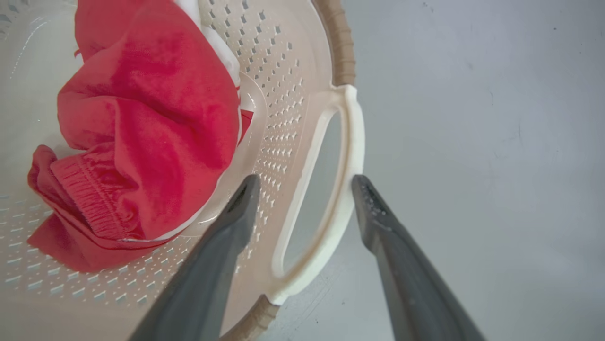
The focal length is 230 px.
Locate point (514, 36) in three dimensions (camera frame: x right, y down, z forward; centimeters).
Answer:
(30.7, -18.8, 31.3)

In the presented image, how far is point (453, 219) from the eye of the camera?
30.5cm

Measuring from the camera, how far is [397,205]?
0.950 ft

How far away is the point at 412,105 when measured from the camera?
297 mm

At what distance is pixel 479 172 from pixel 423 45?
0.613 feet

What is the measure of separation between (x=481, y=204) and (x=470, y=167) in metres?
0.055

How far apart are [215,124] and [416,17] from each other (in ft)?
0.955

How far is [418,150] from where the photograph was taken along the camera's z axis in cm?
29.9

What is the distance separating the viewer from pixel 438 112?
302 mm

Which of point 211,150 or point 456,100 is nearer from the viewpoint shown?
point 211,150

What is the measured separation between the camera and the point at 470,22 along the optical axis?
0.995 ft

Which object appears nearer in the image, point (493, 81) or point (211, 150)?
point (211, 150)

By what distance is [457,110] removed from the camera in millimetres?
306

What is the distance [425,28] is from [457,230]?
270 mm

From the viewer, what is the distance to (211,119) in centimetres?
17.5

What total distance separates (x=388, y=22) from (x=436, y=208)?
9.70 inches

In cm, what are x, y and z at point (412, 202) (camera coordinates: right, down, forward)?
(14.4, 4.4, 29.5)

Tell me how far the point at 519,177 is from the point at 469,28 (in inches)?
8.71

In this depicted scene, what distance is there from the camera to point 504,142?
0.317m

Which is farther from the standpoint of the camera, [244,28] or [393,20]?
[393,20]

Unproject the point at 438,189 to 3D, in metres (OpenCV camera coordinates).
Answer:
(0.183, 0.029, 0.303)
